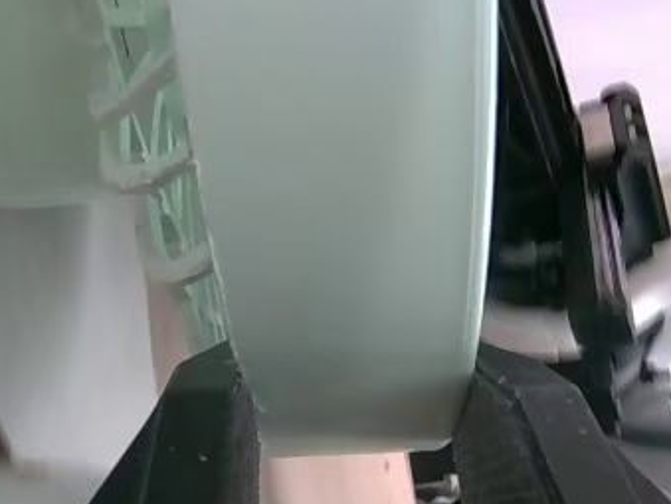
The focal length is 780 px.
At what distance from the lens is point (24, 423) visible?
0.13 m

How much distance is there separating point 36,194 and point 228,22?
75 mm

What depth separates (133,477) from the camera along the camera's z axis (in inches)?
2.61

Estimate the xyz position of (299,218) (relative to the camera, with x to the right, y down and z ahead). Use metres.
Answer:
(-0.003, -0.003, 0.070)

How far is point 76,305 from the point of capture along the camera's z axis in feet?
0.51

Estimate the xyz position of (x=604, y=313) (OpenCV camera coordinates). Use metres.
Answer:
(0.058, 0.013, 0.172)

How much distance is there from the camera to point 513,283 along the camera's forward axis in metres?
0.18

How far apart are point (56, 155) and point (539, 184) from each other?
0.11 m

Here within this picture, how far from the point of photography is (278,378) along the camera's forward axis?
0.08m

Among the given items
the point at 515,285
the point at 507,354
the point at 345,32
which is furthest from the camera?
the point at 515,285

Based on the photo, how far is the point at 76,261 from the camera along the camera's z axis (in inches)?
6.30

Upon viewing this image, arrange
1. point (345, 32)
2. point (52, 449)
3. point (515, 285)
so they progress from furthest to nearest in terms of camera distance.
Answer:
point (515, 285) > point (52, 449) > point (345, 32)

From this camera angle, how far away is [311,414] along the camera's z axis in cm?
8.4

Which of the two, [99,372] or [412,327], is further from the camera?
[99,372]

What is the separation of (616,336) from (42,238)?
12.4 cm

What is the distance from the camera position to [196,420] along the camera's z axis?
0.07 meters

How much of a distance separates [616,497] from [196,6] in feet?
0.17

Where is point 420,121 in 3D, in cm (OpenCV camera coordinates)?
(0.7, -1.1, 6.8)

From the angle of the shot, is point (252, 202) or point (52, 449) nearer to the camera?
point (252, 202)

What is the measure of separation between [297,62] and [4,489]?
0.09 meters

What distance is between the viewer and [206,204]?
7.0 centimetres
